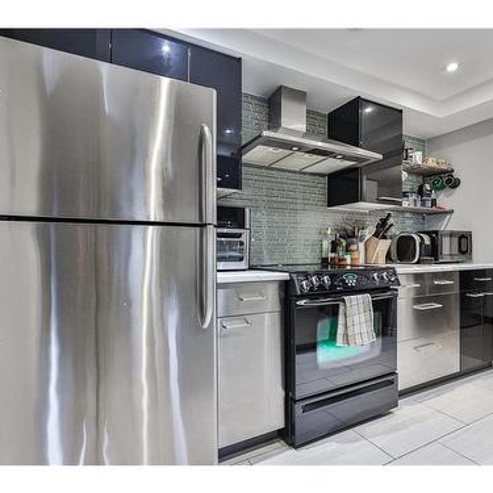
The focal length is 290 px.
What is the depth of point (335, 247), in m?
2.436
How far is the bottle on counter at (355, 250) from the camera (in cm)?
245.1
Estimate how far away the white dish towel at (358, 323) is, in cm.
168.2
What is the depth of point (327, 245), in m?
2.451
